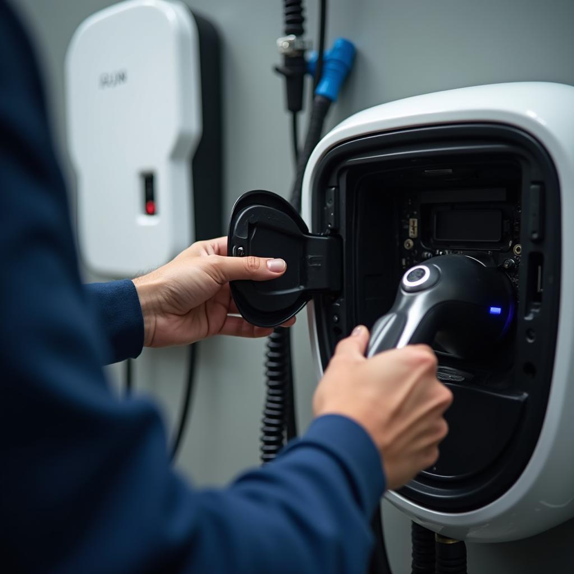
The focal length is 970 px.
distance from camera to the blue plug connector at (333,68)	1.44 metres
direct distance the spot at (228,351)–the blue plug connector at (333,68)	0.55 metres
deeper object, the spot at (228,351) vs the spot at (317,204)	the spot at (228,351)
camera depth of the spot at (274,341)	1.48 metres
